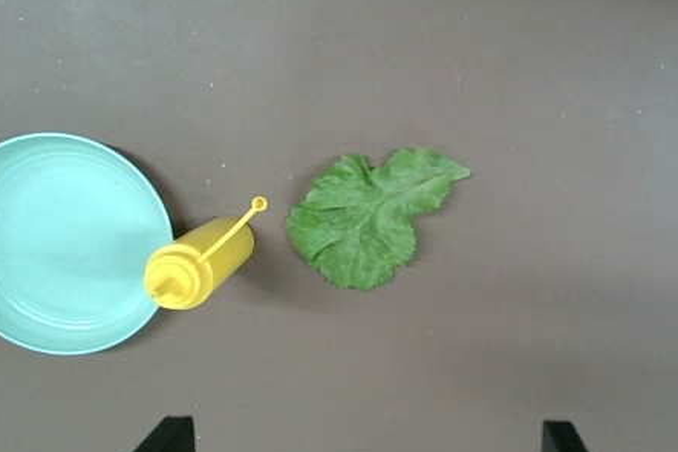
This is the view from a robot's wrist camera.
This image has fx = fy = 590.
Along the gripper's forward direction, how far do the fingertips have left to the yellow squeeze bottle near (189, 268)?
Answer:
~23.6 centimeters.
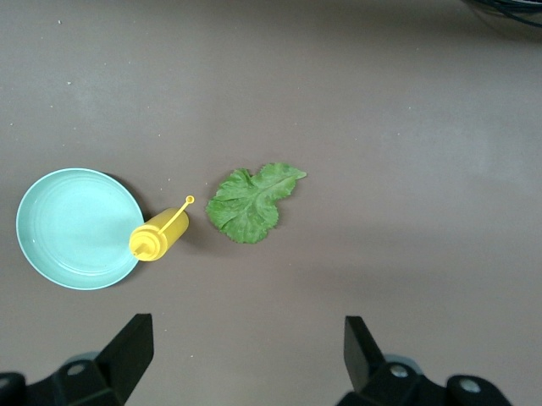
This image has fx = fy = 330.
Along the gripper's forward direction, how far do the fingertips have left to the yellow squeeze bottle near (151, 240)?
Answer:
~23.3 centimeters.
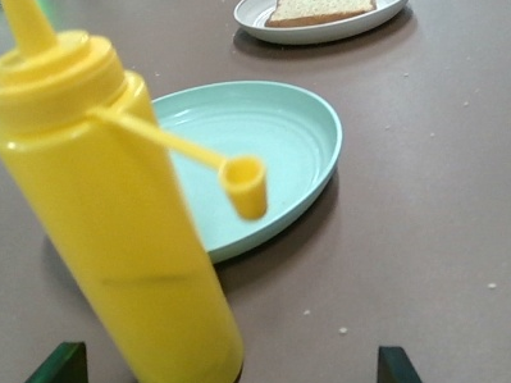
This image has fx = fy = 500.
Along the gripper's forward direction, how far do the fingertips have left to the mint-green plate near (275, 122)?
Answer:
~21.7 centimeters.
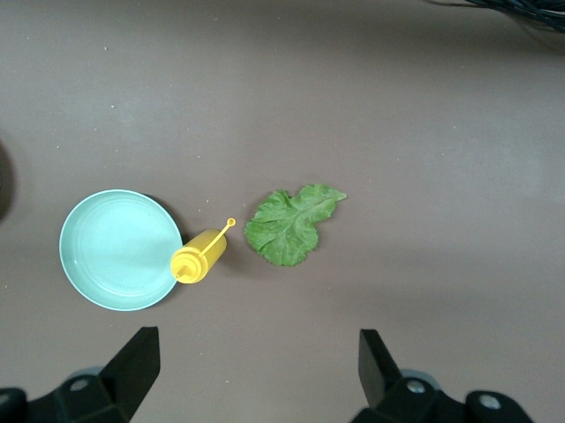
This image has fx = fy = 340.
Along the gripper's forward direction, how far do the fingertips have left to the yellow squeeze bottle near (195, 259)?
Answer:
~24.9 centimeters.
